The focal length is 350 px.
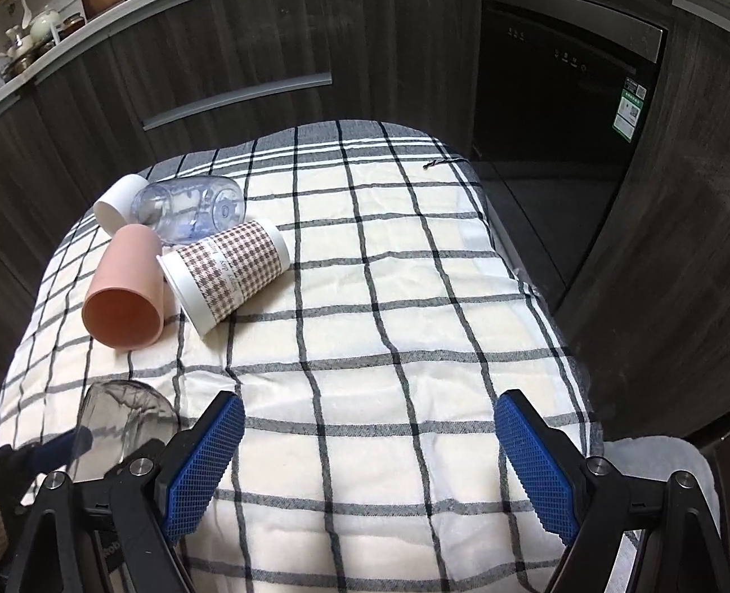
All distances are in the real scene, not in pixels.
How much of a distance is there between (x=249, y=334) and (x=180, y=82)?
0.89 m

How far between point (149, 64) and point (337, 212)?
0.86 meters

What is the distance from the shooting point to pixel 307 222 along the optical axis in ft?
1.09

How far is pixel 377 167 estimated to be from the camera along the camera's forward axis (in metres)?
0.38

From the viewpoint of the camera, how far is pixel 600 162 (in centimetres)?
41.1

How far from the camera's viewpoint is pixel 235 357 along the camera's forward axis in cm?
24.6

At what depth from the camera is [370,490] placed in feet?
0.60

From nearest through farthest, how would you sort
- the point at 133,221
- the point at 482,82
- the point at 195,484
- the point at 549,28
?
the point at 195,484 < the point at 133,221 < the point at 549,28 < the point at 482,82

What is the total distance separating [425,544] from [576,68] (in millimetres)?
629

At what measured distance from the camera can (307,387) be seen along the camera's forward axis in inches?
8.92

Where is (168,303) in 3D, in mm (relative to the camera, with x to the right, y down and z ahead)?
(-179, 6, 280)

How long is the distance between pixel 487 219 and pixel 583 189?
1.012 feet

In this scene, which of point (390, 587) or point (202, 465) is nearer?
point (202, 465)

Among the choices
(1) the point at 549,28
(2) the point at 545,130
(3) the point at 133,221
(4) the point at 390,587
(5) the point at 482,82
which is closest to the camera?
(4) the point at 390,587

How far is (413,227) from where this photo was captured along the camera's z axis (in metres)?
0.31

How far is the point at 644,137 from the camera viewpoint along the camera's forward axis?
0.987 feet

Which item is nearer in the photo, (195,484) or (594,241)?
(195,484)

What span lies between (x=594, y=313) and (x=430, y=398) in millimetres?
457

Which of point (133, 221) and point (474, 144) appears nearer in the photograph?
point (133, 221)

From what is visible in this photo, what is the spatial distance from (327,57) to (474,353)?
2.834ft

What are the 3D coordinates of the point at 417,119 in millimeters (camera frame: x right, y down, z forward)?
(154, -522, 919)

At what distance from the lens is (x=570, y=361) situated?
0.22 m

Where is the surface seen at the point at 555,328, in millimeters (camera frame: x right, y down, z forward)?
(147, 24, 239)
